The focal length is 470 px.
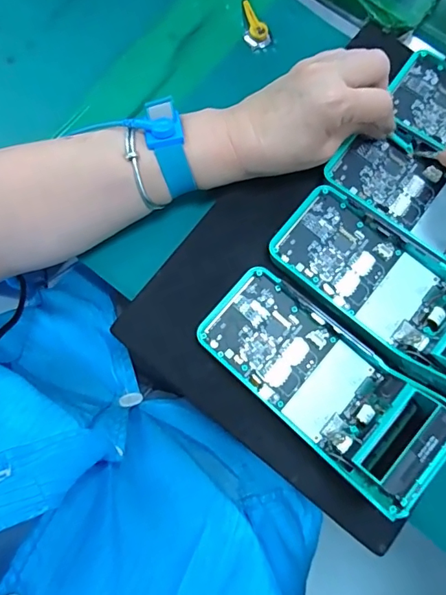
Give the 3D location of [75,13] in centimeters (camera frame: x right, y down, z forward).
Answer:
(-13.1, -25.4, 39.2)

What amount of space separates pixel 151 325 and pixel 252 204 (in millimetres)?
124

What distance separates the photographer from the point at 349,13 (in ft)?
1.364

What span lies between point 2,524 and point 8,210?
0.676 feet

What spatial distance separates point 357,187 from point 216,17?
0.665 ft

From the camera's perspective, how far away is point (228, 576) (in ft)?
0.842

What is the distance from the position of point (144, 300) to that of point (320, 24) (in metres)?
0.302

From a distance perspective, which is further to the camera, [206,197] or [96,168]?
[206,197]

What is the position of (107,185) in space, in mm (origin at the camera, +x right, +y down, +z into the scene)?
(-81, -82, 323)

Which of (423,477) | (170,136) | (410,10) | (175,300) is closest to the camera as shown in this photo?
(423,477)

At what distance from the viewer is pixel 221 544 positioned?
0.900 feet

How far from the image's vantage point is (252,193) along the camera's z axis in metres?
0.371

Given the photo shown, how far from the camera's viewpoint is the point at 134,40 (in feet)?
1.302

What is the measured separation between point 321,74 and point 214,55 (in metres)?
0.144

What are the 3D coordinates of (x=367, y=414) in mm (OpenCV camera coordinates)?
(97, 75, 321)

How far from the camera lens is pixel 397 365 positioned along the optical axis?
324mm

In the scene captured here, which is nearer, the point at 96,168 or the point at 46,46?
the point at 96,168

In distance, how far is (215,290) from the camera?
35.2cm

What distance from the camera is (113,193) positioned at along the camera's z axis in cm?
32.6

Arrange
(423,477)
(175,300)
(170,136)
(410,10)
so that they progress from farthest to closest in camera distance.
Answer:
1. (410,10)
2. (175,300)
3. (170,136)
4. (423,477)

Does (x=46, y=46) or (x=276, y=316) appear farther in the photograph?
(x=46, y=46)

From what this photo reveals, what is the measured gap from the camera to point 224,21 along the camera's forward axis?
1.319ft

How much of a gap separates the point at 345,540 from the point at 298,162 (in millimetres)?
858
